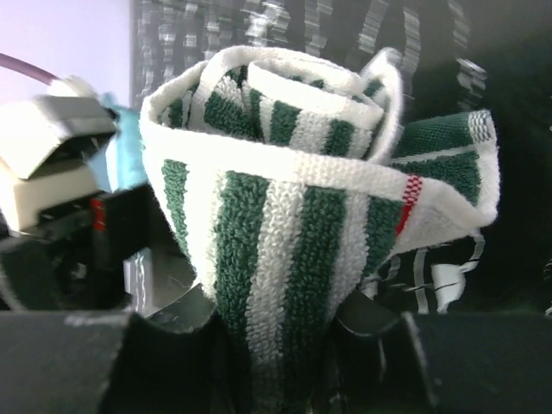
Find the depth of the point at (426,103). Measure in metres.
0.165 m.
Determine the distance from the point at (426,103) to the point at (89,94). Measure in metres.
0.171 m.
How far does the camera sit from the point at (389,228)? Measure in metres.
0.071 m.
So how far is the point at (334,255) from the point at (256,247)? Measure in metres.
0.016 m.
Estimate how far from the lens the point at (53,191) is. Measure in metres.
0.179 m.
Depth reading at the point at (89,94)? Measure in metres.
0.172 m.
